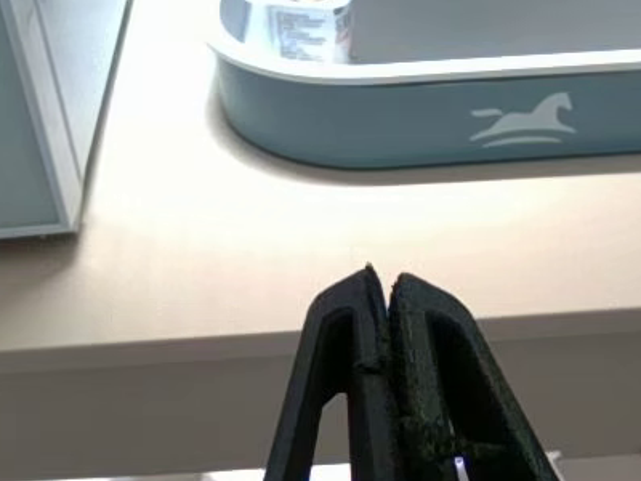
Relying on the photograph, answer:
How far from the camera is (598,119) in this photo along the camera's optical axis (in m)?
0.558

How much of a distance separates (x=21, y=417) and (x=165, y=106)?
0.229 m

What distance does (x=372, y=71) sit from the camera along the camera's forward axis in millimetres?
552

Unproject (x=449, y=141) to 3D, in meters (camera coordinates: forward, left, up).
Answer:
(0.567, -0.067, 0.051)

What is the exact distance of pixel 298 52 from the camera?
2.032 ft

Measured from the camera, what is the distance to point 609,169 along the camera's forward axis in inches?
22.09

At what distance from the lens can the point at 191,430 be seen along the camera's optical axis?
0.506 metres

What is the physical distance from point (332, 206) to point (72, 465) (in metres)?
0.191

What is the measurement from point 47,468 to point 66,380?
0.068m

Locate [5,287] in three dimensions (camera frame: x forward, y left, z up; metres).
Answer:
(0.509, 0.158, -0.024)

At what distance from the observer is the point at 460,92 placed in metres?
0.550

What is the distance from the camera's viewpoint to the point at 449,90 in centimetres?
55.0

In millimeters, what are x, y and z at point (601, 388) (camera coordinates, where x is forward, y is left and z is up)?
(497, -134, -72)

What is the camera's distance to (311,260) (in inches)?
20.14

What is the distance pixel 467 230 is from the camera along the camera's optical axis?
526mm

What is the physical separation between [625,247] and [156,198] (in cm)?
24.5
